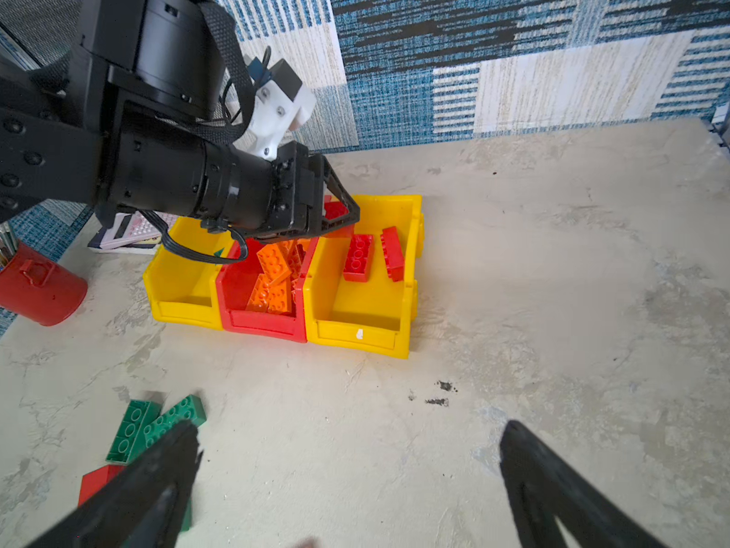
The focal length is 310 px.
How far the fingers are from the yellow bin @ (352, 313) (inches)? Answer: 12.1
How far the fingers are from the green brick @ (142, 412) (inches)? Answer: 15.7
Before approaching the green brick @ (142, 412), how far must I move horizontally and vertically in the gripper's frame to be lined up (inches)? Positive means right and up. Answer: [-9.9, -9.1]
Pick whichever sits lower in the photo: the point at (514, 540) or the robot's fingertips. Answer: the point at (514, 540)
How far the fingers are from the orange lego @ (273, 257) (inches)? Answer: 13.5
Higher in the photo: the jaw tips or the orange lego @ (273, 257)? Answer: the orange lego @ (273, 257)
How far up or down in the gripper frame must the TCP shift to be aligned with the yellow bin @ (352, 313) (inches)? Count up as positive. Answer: -5.5
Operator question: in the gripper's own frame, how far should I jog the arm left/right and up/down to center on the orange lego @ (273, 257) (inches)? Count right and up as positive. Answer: [-3.8, -3.4]
